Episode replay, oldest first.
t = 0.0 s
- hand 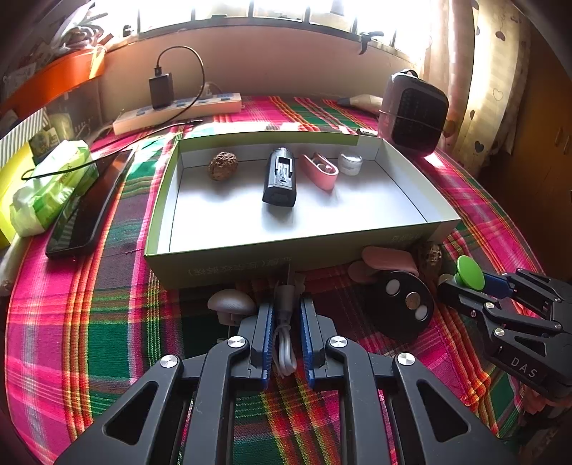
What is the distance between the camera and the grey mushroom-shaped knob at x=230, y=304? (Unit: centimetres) It's about 10.3 centimeters away.
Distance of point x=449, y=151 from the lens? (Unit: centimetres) It's roughly 41.5 centimeters from the lens.
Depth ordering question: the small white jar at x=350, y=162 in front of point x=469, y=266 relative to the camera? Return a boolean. False
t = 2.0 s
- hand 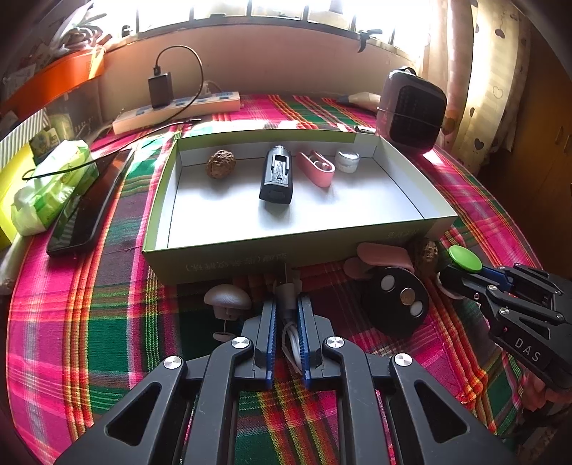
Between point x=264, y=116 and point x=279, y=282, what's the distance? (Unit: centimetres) Straight line: 31.7 centimeters.
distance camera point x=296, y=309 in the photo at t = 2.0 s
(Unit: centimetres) It's roughly 11.0 centimeters from the lens.
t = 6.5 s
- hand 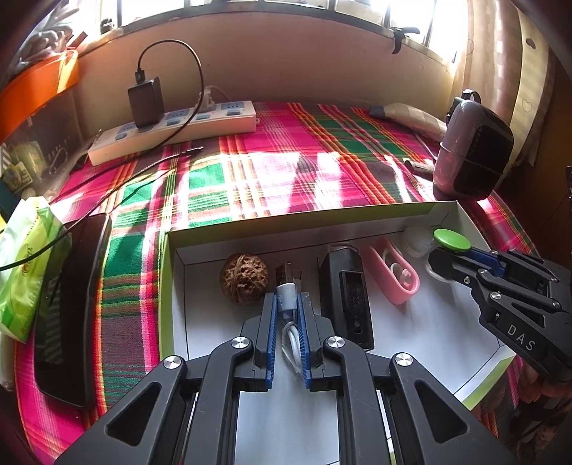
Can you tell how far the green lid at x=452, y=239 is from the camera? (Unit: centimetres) Estimated at 13.1 centimeters.
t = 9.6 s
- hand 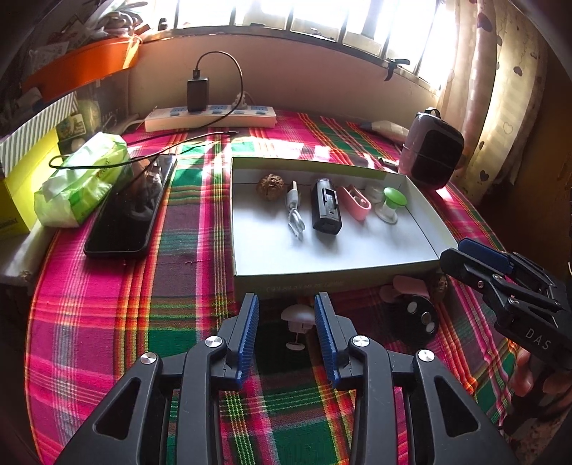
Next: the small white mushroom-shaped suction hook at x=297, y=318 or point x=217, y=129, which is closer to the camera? the small white mushroom-shaped suction hook at x=297, y=318
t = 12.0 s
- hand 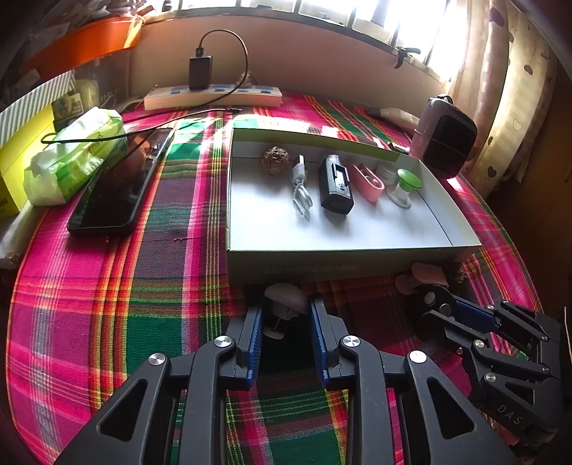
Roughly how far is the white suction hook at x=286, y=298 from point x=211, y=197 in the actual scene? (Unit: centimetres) Approximately 11.2 centimeters.
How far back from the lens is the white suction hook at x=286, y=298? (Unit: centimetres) Depth: 11.2 centimeters.
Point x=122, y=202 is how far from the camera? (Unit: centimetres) I'd say 14.4 centimeters.
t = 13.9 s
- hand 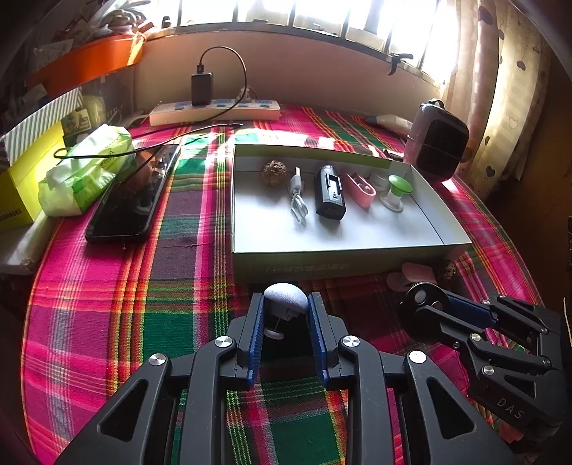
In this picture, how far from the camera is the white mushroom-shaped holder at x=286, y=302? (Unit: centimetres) I'd say 11.0 centimeters.
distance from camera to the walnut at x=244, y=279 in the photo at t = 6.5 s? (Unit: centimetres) Close to 11.3 centimeters.
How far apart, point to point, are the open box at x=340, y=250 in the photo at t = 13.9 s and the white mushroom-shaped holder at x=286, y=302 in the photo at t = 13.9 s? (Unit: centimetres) About 5.2 centimeters apart.
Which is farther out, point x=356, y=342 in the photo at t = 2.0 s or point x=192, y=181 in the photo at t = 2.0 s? It's point x=192, y=181 in the photo at t = 2.0 s.
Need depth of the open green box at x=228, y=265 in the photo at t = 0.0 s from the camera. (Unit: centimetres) About 11.9 centimeters from the camera.
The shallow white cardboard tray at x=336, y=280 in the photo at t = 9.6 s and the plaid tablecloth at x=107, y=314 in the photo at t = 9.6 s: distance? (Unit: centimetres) It comes to 18.1 centimeters.
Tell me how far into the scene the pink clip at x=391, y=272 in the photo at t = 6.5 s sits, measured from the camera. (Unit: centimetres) Maybe 13.0 centimeters.
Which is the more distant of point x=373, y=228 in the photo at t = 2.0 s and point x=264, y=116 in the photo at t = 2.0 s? Point x=264, y=116 in the photo at t = 2.0 s, it's more distant.
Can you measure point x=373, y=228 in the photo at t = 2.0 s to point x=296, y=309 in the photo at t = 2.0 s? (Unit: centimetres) Just about 6.9 centimeters.
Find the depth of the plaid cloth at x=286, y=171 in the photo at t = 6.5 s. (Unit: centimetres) 21.3 centimeters or so.
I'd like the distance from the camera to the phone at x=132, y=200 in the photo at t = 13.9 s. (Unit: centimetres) About 18.0 centimeters from the camera.
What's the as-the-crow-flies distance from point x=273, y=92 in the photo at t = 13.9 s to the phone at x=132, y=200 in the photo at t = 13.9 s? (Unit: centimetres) I'd say 46.5 centimeters.
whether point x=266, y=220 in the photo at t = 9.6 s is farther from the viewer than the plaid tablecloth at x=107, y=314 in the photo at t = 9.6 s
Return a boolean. True
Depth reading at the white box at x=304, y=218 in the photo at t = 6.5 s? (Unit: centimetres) Depth: 13.2 centimeters.
